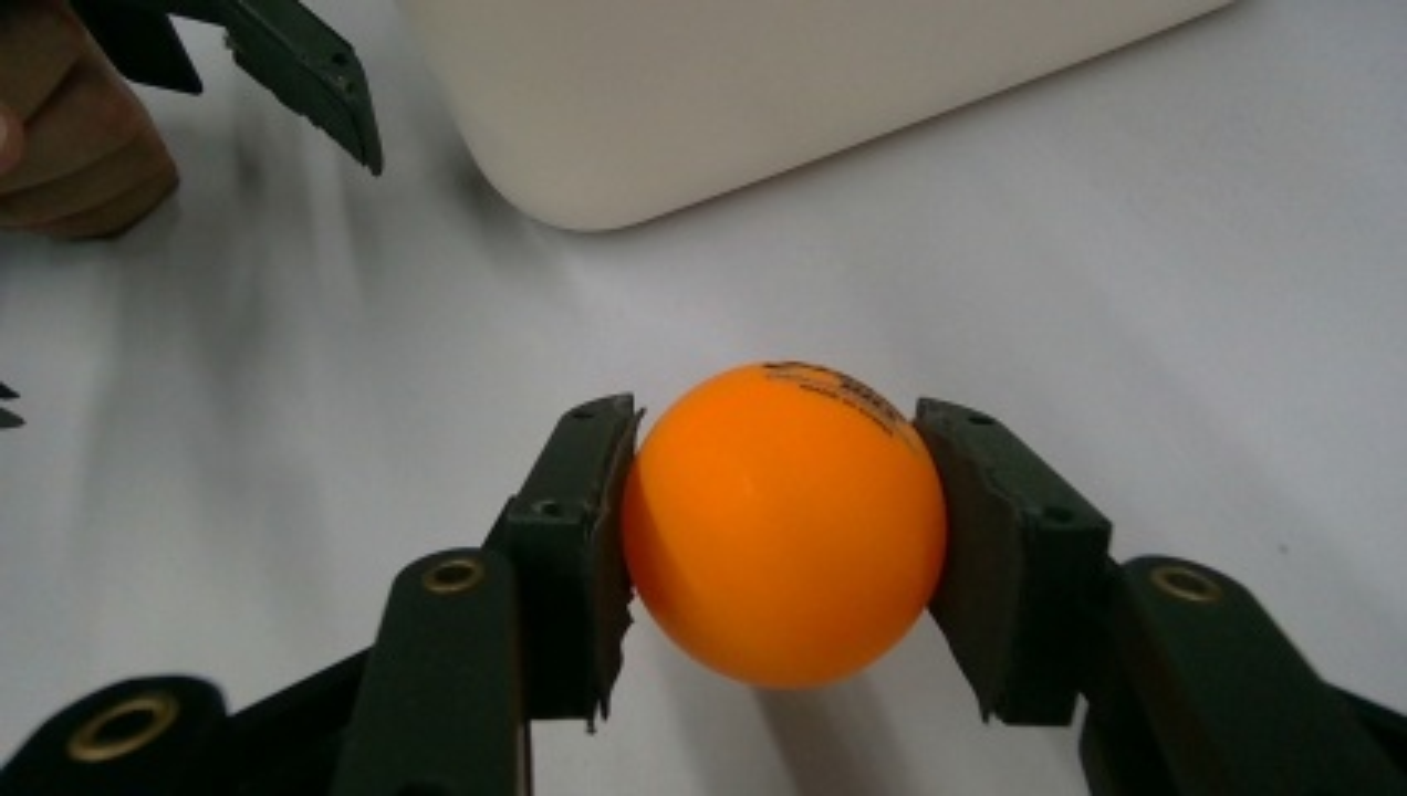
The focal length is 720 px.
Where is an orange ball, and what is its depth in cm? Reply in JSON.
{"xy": [784, 519], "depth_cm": 6.4}
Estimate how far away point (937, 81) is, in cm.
18.1
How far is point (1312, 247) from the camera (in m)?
0.169
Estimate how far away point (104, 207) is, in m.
0.202
